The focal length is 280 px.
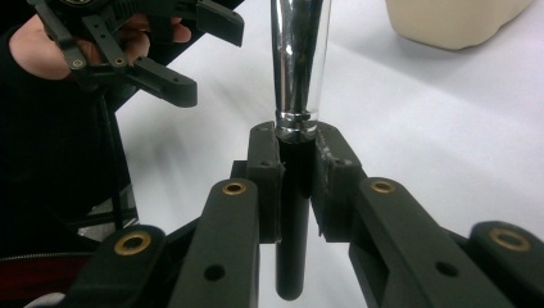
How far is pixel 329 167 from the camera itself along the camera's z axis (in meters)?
0.081

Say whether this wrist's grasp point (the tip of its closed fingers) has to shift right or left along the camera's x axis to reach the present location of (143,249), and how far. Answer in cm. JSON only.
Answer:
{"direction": "left", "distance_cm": 3.5}

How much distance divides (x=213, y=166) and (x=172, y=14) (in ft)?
0.436

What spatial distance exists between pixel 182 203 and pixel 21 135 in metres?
0.176

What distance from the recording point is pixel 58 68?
225 mm

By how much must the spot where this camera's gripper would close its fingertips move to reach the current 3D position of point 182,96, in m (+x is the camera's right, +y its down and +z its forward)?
(-0.064, -0.042, 0.061)

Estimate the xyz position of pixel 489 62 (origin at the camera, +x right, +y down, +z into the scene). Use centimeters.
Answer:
(14.9, -6.3, 18.9)

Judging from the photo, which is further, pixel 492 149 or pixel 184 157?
pixel 184 157

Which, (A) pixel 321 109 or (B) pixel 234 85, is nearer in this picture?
(A) pixel 321 109

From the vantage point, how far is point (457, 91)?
0.189 metres

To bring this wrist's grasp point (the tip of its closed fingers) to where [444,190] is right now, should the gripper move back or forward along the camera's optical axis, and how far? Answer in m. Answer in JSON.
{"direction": "forward", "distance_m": 0.045}

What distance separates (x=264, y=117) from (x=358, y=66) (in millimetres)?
97

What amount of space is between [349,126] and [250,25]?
0.264 m

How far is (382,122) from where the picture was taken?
20.4cm

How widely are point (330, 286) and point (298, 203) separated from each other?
8.5cm

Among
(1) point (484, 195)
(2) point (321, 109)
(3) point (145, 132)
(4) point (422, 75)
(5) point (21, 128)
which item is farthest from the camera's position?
(3) point (145, 132)

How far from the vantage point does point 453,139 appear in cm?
17.2

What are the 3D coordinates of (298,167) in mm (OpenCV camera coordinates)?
(9, 5, 97)

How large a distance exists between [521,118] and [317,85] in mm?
148

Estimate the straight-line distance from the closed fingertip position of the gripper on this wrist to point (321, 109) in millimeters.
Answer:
141

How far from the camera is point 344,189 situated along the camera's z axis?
0.265 feet

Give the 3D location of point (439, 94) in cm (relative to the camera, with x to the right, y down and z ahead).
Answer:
(11.7, -4.2, 19.4)

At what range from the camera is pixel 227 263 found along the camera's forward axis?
5.1cm

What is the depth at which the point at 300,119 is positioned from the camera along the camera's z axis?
0.092 metres

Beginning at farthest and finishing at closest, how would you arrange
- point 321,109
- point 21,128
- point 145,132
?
point 145,132, point 21,128, point 321,109

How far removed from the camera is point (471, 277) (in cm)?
4.7

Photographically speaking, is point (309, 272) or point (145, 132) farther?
point (145, 132)
